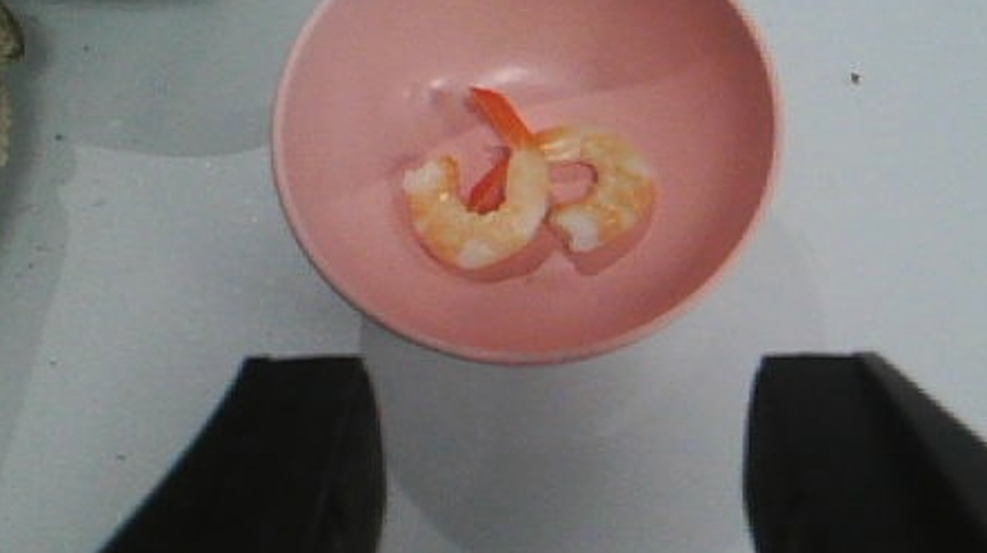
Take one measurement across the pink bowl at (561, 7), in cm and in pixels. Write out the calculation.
Actual span ≈ 13.1 cm
Edges: (274, 133), (779, 133)
Apparent span = 779 − 274 = 505 px
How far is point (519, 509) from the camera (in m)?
0.300
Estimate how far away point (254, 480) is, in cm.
8.9
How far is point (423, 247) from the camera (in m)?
0.316
